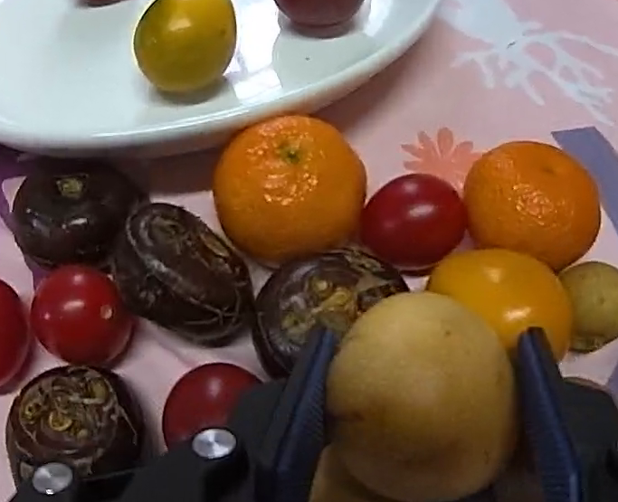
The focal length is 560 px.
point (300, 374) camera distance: 10.2 centimeters
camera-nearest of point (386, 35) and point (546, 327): Point (546, 327)
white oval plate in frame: True
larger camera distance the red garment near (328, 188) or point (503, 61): Red garment not visible
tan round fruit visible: True
